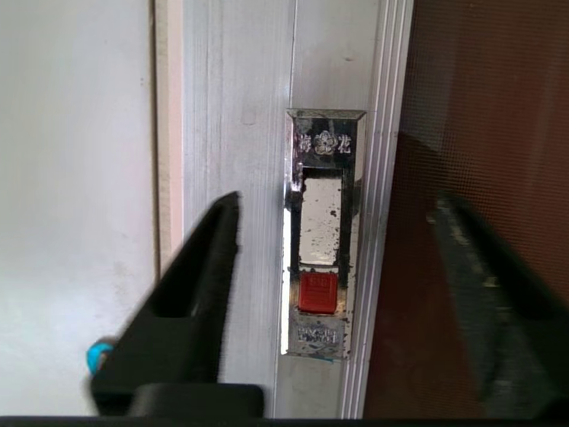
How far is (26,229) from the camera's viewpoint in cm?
40.3

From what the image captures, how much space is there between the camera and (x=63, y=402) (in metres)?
0.45

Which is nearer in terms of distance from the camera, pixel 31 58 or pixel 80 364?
pixel 31 58

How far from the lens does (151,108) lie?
1.127ft

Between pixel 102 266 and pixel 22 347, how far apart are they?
0.15 m

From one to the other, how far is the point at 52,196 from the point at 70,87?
0.350ft

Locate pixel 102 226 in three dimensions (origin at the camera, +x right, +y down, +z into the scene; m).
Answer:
(-0.176, 0.013, 0.385)

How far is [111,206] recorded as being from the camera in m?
0.38

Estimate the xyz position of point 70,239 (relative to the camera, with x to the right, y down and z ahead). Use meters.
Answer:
(-0.212, 0.026, 0.396)

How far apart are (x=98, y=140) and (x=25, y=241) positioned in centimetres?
14.0

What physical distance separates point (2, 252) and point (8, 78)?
0.577 feet

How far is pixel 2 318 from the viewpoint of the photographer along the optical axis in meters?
0.44

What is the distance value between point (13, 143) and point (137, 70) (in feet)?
0.49

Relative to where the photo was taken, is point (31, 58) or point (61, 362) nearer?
point (31, 58)

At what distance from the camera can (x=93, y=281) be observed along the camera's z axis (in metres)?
0.40

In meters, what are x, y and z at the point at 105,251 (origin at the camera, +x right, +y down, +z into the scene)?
(-0.176, 0.038, 0.391)

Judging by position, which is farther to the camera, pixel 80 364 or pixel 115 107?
pixel 80 364

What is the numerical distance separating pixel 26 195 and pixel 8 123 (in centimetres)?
6.9

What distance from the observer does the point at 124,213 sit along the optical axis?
1.236 feet

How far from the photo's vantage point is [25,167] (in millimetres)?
386

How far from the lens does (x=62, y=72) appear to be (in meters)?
0.35
